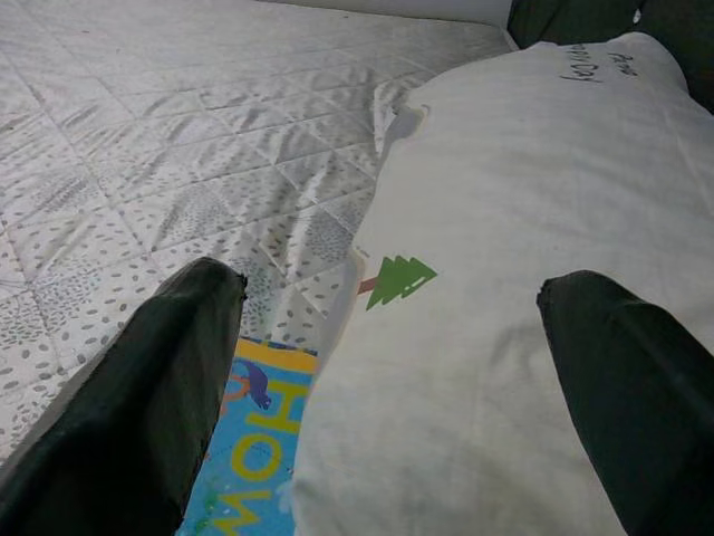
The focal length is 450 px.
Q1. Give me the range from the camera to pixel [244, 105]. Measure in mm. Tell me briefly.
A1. Somewhere near 711 mm.

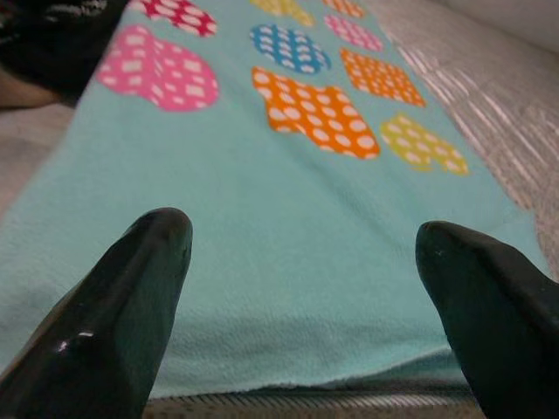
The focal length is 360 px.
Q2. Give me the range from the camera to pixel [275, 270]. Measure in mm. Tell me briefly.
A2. Somewhere near 240 mm.

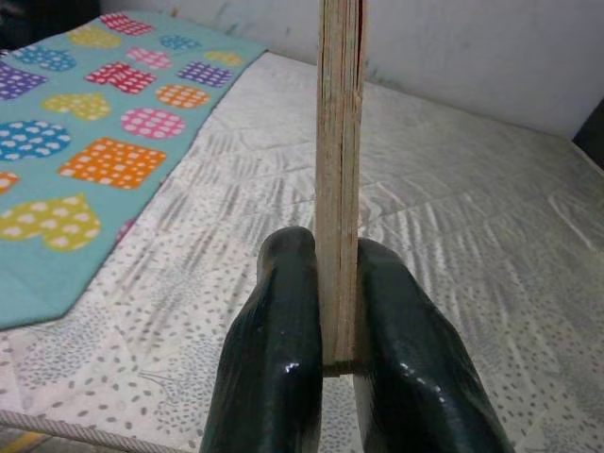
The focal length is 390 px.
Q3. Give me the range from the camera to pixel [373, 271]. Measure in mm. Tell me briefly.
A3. Somewhere near 75 mm.

